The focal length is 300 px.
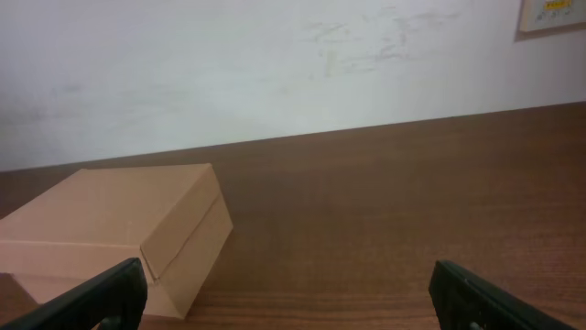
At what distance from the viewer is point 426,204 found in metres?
0.38

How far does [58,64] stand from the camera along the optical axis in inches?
24.04

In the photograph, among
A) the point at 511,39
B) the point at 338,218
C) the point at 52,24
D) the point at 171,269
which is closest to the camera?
the point at 171,269

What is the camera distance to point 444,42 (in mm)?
532

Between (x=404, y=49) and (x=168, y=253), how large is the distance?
513mm

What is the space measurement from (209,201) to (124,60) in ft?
1.41

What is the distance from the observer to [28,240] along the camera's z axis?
0.27m

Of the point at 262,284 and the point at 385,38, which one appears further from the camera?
the point at 385,38

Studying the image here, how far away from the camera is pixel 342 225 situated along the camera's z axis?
369 millimetres

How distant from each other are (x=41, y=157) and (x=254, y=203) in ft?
2.07

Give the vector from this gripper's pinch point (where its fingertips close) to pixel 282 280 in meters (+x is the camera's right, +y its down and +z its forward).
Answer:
(-0.008, 0.087, 0.214)

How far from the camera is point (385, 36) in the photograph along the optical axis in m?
0.54

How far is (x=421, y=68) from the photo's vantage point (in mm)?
556

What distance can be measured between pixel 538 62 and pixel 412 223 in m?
0.44

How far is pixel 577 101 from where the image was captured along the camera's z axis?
22.03 inches

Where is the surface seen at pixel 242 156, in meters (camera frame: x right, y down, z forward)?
(-0.096, -0.015, 0.594)

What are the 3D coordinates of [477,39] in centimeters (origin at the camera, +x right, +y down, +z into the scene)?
(33.4, -22.1, 52.6)

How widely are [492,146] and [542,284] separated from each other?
0.886 ft

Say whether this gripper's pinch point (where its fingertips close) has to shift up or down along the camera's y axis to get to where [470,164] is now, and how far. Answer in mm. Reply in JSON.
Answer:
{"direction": "up", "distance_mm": 34}

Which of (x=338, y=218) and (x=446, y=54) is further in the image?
(x=446, y=54)

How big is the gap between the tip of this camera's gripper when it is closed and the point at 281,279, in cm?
23.4

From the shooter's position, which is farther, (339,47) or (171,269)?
(339,47)

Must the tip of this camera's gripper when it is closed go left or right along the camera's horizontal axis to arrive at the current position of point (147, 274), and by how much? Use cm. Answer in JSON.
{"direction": "left", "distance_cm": 11.9}

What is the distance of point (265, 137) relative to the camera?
0.65m

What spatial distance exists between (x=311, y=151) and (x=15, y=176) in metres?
0.72

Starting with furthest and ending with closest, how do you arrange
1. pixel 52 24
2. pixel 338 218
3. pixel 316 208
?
pixel 52 24
pixel 316 208
pixel 338 218

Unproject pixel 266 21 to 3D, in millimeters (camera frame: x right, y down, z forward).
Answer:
(-43, -259, 540)
